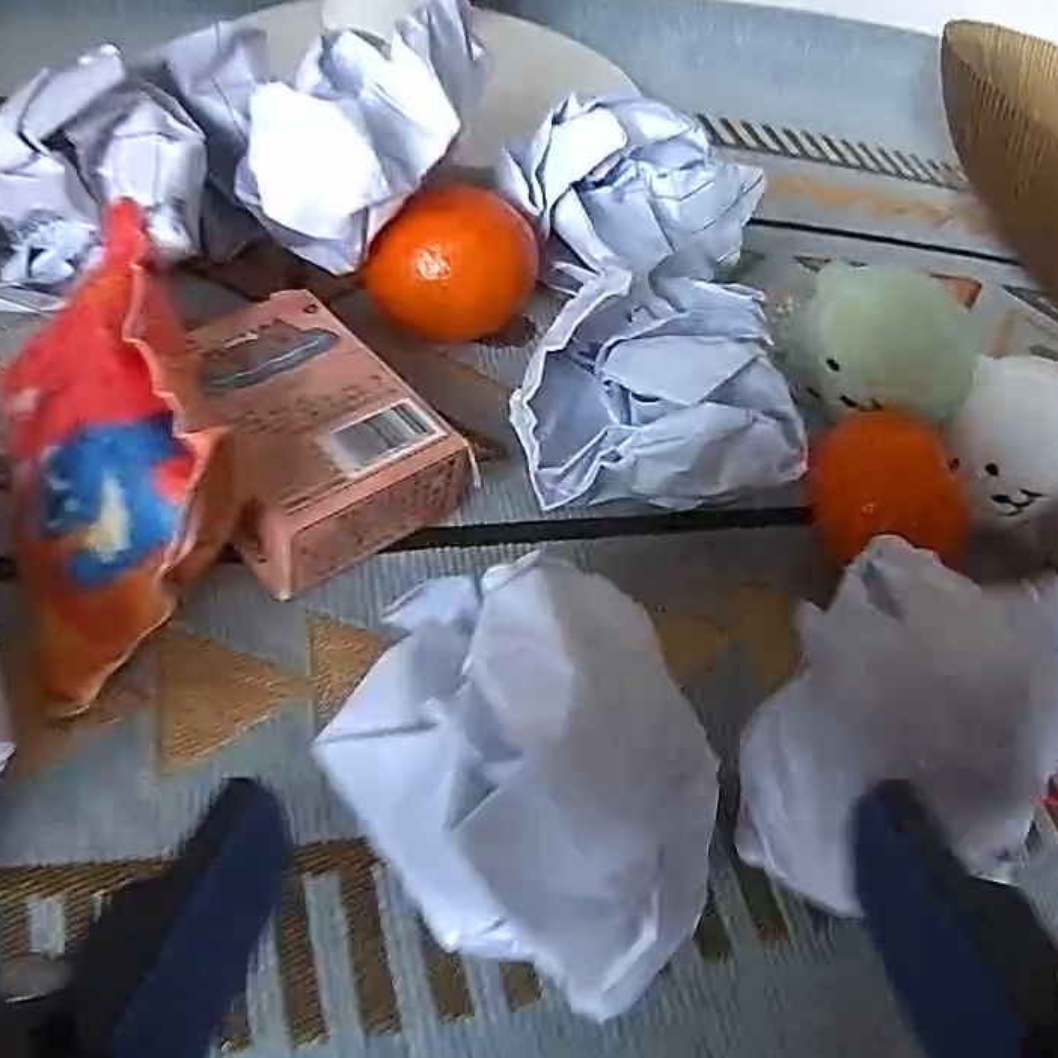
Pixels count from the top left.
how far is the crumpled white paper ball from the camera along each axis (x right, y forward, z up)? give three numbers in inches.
[-0.1, 3.8, -1.0]
